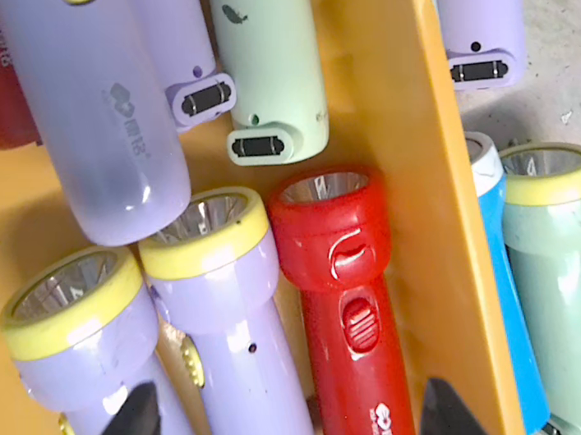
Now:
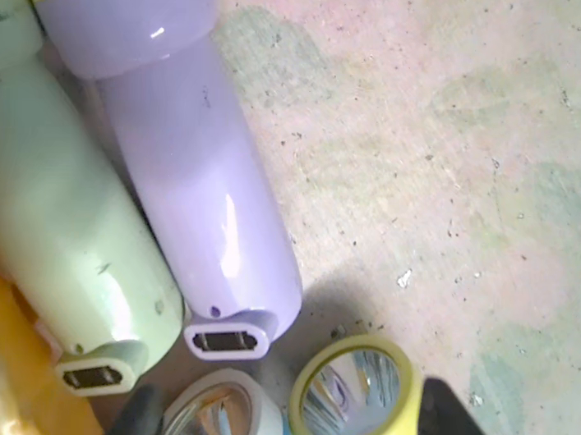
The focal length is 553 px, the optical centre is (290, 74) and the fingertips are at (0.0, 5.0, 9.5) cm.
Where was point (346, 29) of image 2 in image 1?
out of view
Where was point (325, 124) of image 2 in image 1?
out of view
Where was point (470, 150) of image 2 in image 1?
out of view
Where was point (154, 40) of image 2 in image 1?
out of view
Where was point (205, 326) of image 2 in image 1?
[463, 58]
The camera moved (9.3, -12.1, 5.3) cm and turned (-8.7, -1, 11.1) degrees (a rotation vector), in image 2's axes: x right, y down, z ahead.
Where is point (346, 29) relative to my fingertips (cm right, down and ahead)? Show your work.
Same point in image 1: out of view, so can't triangulate
Estimated depth ≈ 19.2 cm
Right of the camera ≈ 1.9 cm
Down from the camera ≈ -1.4 cm
From the fingertips = (right, down, depth) - fingertips = (1.9, -1.4, 19.2) - (0.0, 5.0, 9.5) = (1.9, -6.4, 9.7) cm
Between the fingers? no
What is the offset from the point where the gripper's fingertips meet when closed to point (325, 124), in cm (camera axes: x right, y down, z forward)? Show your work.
Same point in image 1: out of view, so can't triangulate
Estimated depth ≈ 19.4 cm
Right of the camera ≈ 1.2 cm
Down from the camera ≈ 1.6 cm
From the fingertips = (right, down, depth) - fingertips = (1.2, 1.6, 19.4) - (0.0, 5.0, 9.5) = (1.2, -3.4, 9.9) cm
Between the fingers? no
